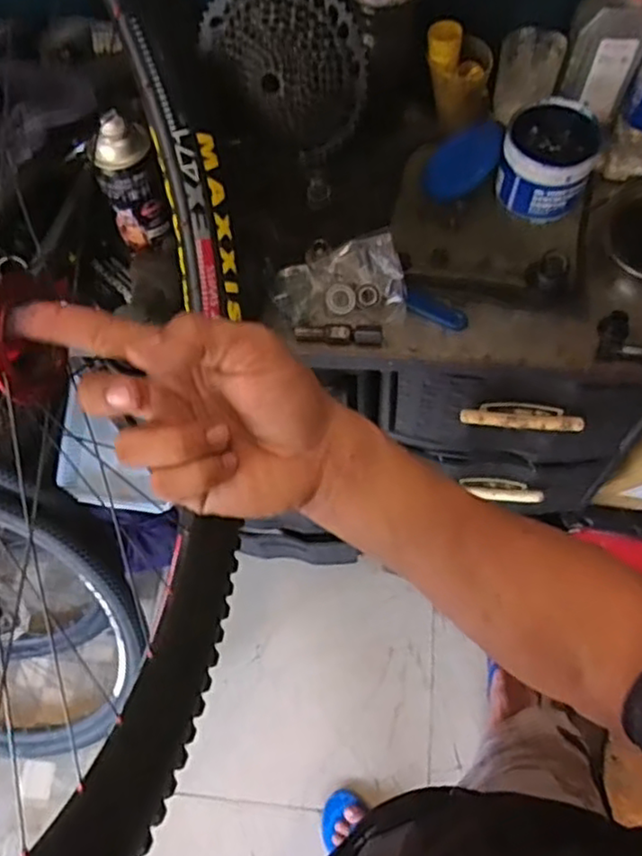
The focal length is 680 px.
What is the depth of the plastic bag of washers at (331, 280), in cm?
74.2
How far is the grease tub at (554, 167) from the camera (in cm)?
76.7
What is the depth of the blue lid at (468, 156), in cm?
80.6
